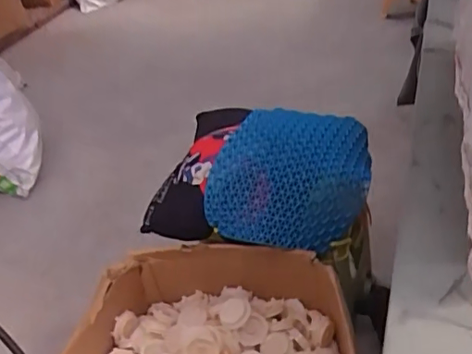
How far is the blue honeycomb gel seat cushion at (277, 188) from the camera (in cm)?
102.8
